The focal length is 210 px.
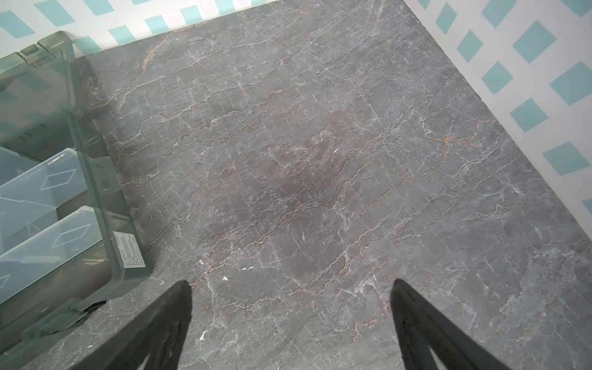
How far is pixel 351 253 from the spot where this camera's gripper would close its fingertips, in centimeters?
12.9

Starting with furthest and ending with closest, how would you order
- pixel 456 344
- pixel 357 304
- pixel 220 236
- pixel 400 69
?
pixel 400 69 → pixel 220 236 → pixel 357 304 → pixel 456 344

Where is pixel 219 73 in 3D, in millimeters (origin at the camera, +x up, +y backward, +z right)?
(138, -296, -101)

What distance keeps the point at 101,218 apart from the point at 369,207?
0.825 ft

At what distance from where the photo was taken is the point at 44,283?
0.210 metres

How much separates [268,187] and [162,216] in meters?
0.119

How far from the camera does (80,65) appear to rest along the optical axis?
31.7 cm

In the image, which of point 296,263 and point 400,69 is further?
point 400,69

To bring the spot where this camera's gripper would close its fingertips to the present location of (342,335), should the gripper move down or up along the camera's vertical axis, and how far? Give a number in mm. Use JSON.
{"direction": "down", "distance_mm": 81}

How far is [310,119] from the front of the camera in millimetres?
261

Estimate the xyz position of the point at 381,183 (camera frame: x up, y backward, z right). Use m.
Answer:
(-0.007, -0.228, 0.100)

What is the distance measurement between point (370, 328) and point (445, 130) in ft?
0.717

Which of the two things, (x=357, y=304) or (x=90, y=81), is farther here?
(x=90, y=81)

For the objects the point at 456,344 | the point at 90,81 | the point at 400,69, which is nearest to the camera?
the point at 456,344

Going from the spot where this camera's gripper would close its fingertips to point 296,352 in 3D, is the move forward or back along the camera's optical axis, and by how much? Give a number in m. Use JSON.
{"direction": "forward", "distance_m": 0.087}

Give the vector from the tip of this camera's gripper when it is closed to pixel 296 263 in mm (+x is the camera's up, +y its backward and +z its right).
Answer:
(-29, -111, 6)

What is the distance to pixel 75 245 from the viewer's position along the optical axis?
202mm

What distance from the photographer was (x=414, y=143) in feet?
0.796

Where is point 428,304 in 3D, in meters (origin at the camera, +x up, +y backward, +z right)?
(-0.044, -0.075, 0.050)

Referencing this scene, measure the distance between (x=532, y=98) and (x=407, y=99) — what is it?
14.4 cm

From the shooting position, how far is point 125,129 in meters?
0.271

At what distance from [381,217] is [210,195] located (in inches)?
7.35

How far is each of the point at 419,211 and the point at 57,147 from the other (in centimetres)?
40.7

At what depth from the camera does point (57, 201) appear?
225 mm

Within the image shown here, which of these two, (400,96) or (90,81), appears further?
(90,81)

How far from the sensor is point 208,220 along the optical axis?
225 mm

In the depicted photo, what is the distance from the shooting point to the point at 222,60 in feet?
0.996
